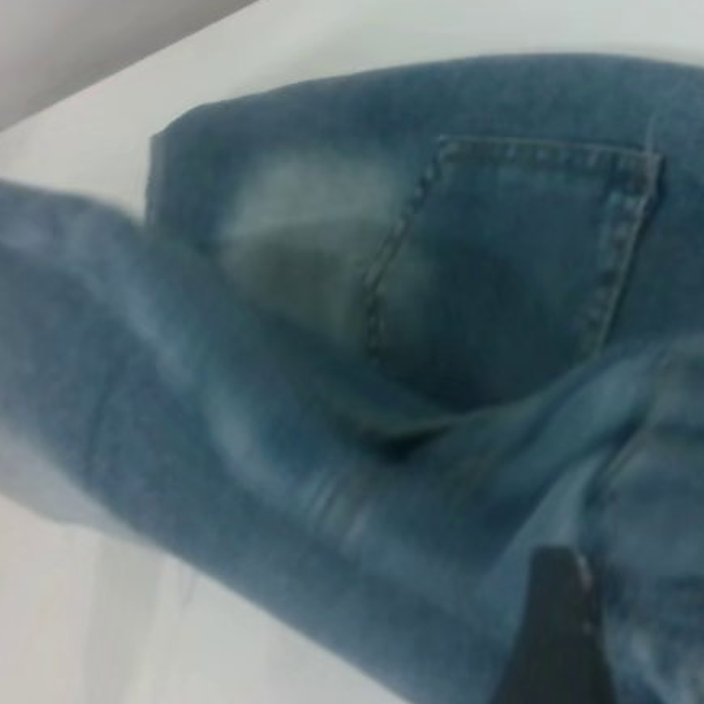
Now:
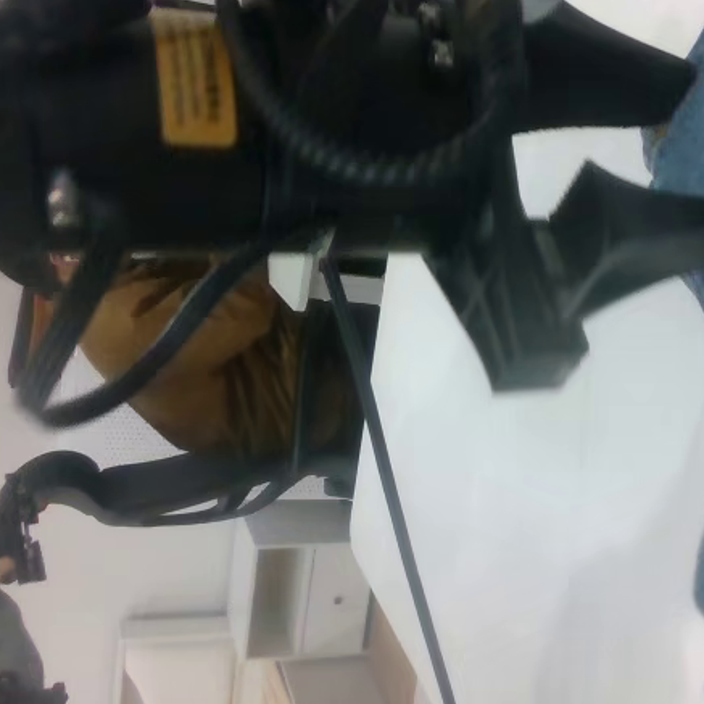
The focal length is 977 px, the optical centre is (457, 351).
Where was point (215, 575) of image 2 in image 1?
out of view
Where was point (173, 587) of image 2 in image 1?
out of view
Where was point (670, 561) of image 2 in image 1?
[133, 699]
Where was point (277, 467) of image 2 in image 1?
out of view
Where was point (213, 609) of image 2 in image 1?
out of view
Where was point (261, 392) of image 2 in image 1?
out of view
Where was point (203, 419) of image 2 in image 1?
out of view
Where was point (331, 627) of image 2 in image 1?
out of view
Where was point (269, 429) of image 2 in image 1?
out of view
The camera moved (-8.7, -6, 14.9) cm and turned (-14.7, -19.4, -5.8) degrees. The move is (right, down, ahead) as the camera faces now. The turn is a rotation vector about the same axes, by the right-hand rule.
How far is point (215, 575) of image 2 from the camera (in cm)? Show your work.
Same point in image 1: out of view, so can't triangulate
Depth by eye ~ 351.6 cm
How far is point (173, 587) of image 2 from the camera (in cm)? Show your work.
Same point in image 1: out of view, so can't triangulate
Depth by eye ~ 349.0 cm
